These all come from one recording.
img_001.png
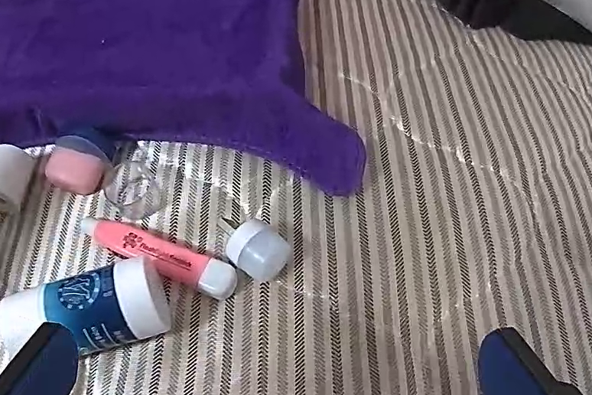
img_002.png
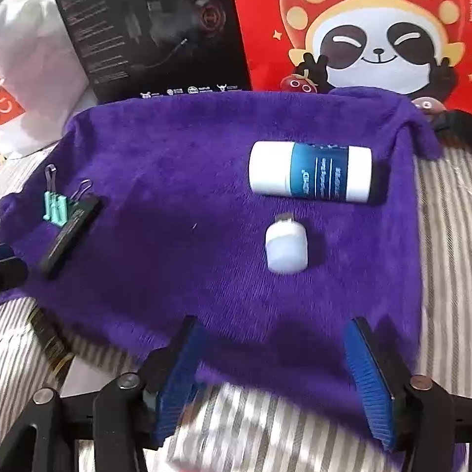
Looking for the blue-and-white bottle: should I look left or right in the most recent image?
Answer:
right
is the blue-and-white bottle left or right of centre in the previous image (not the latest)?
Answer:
left
